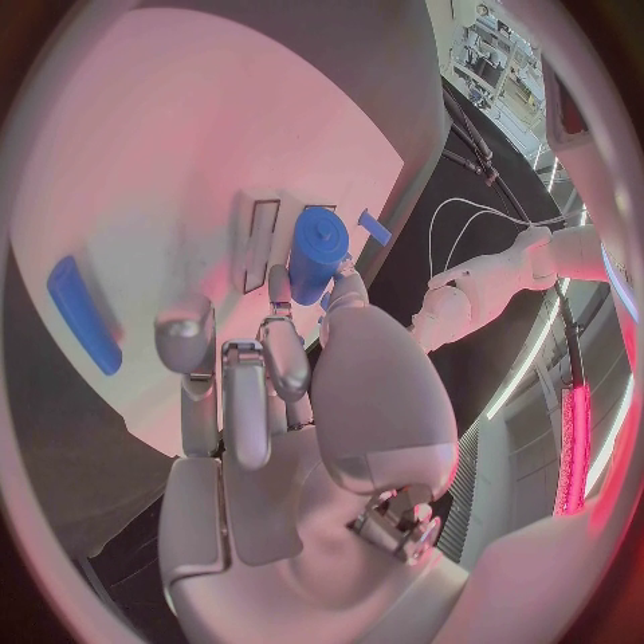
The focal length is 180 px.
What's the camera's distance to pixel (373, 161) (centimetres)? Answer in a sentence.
The camera sees pixel (373, 161) at a depth of 16.7 cm.
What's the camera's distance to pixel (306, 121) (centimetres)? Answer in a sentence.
The camera sees pixel (306, 121) at a depth of 8.4 cm.
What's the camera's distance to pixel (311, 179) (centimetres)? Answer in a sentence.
The camera sees pixel (311, 179) at a depth of 11.9 cm.
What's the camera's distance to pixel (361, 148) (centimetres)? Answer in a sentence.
The camera sees pixel (361, 148) at a depth of 13.7 cm.
